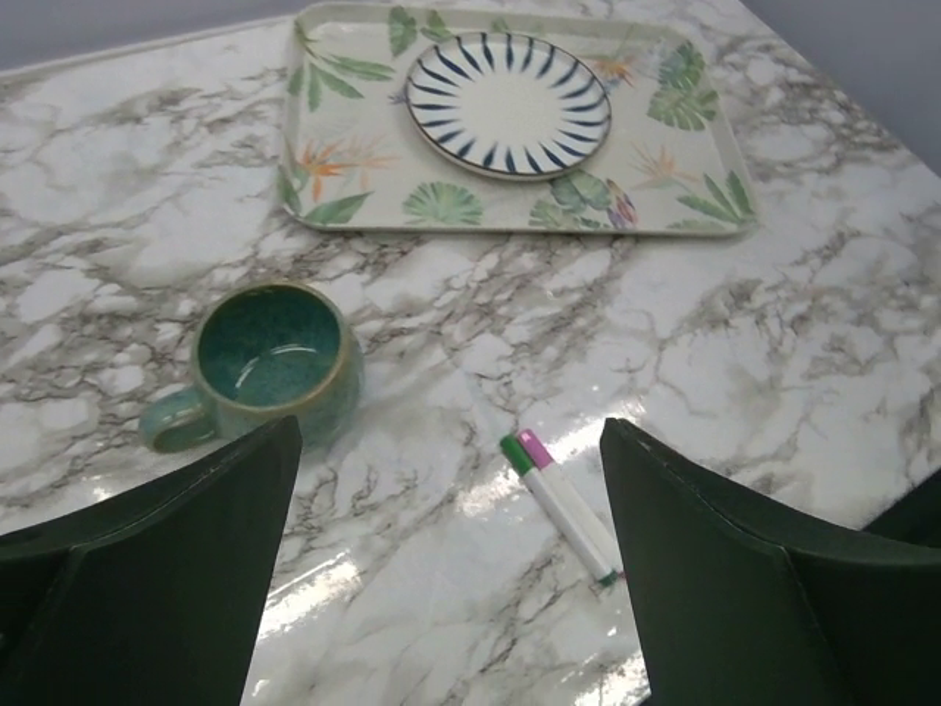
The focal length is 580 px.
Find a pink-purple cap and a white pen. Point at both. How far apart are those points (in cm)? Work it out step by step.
Pink-purple cap: at (531, 441), depth ≈ 41.8 cm
White pen: at (603, 572), depth ≈ 38.2 cm
Difference across the image ≈ 9.4 cm
Depth difference = 41.8 − 38.2 = 3.6 cm
Total distance = √(difference across the image² + depth difference²) = √(9.4² + 3.6²) = 10.1 cm
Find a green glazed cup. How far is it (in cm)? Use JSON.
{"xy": [275, 352], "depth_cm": 42.1}
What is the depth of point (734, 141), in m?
0.582
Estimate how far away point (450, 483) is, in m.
0.407
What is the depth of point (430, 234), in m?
0.504
